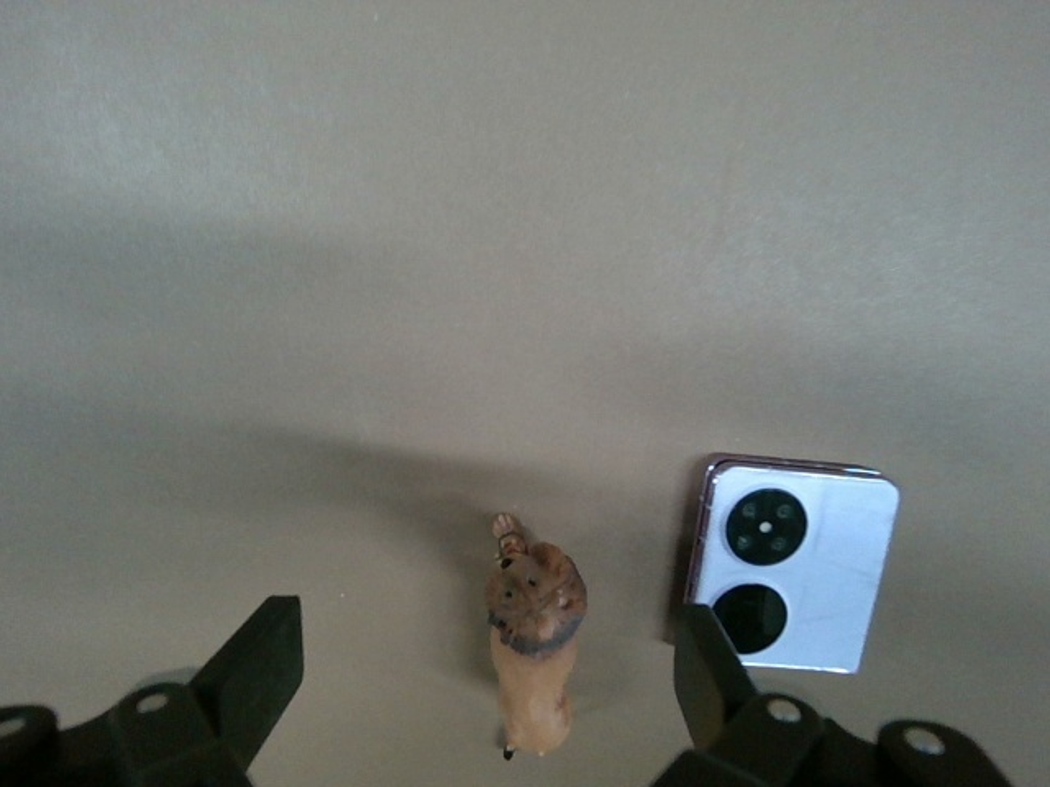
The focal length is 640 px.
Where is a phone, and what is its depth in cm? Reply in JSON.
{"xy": [793, 532], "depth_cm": 24.2}
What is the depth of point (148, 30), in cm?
21.6
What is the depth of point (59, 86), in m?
0.220
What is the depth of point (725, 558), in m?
0.243
